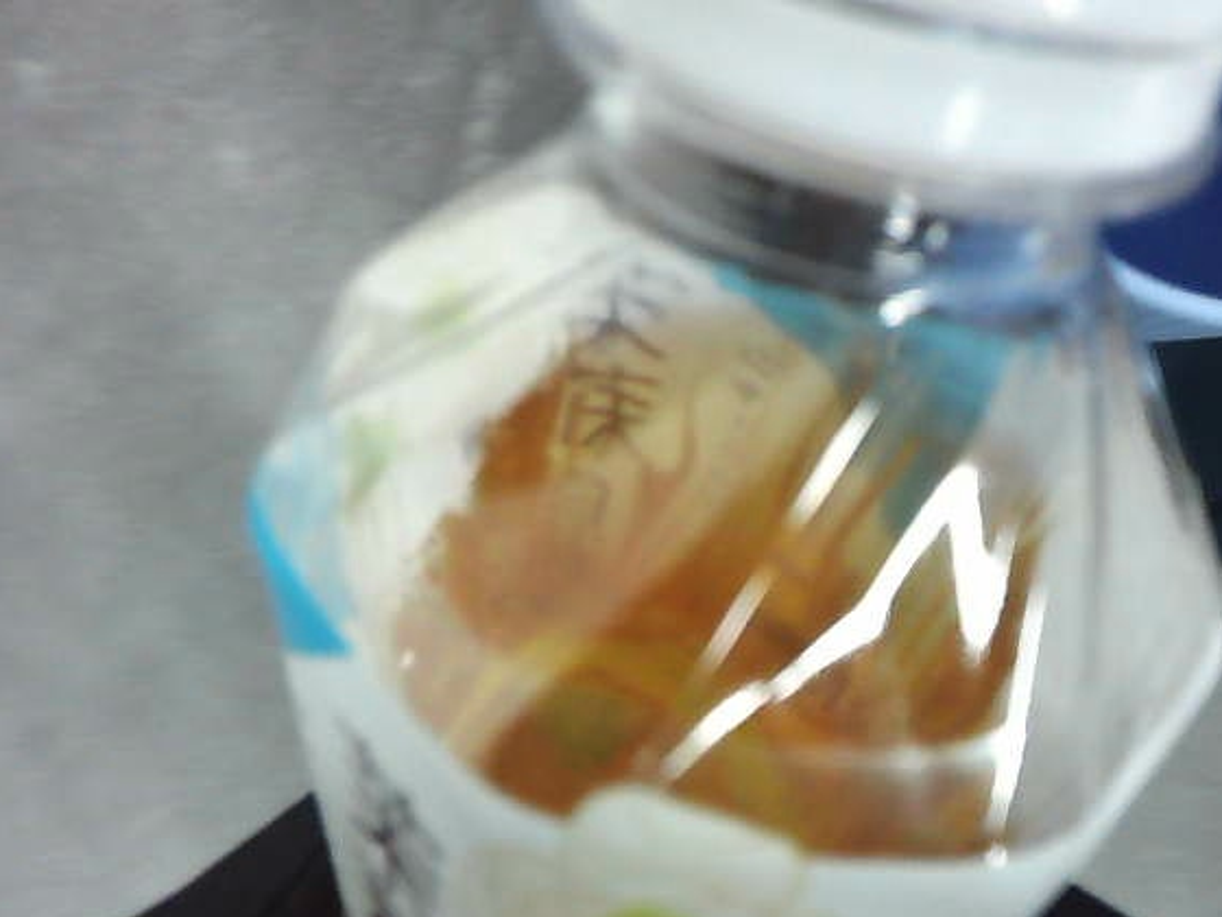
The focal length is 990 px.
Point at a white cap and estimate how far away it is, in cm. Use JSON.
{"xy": [1015, 92], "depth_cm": 19.3}
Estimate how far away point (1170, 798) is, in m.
0.238
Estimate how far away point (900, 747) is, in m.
0.183
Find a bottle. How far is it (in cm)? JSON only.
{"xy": [729, 533], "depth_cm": 16.7}
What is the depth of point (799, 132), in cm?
20.2
